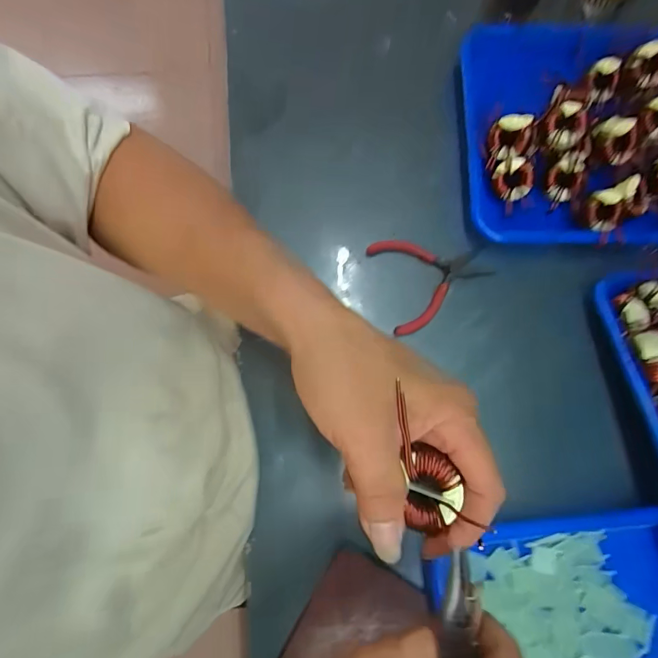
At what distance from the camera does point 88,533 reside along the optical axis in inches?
9.45

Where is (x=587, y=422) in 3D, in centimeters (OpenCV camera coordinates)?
(24.8, 9.0, 40.0)

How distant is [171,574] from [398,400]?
22.2 centimetres

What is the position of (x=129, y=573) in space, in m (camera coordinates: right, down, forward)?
(-0.127, 0.156, 0.266)

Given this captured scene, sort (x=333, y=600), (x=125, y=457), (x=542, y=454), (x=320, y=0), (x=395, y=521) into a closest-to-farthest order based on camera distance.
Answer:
(x=395, y=521) < (x=125, y=457) < (x=333, y=600) < (x=542, y=454) < (x=320, y=0)

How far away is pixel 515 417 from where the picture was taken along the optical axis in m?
0.411

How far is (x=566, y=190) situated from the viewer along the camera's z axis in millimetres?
416

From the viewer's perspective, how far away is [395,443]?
7.68 inches

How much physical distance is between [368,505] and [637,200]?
0.414 m

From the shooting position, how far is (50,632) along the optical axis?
21.3 cm

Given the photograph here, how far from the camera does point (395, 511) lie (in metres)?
0.200

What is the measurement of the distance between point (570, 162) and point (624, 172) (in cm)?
5.4

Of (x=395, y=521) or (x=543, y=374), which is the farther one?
(x=543, y=374)

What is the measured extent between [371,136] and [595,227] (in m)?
0.303

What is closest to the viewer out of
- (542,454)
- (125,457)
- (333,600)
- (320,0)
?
(125,457)

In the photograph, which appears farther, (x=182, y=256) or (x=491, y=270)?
(x=491, y=270)

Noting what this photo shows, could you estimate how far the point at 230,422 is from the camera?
34.7cm

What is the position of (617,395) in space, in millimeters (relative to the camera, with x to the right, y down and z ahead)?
(277, 64, 400)

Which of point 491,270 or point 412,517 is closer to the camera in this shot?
point 412,517

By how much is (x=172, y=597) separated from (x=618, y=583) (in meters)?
0.359

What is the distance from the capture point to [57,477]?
0.224 metres

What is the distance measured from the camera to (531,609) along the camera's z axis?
1.120 ft

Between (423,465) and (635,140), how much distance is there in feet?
1.372
